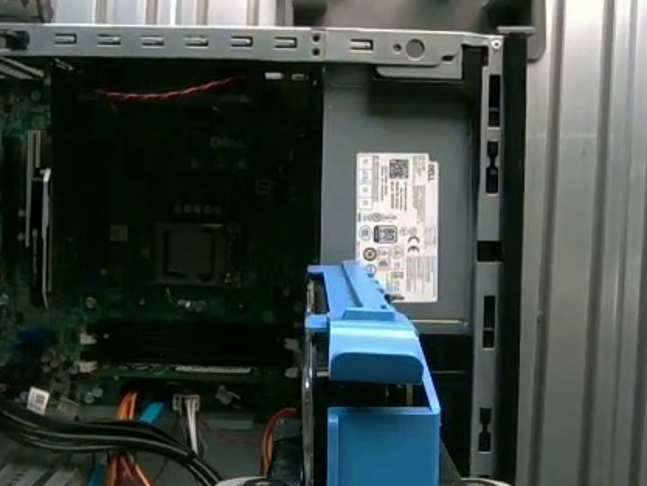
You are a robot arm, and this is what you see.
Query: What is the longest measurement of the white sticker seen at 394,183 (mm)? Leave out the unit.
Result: 73
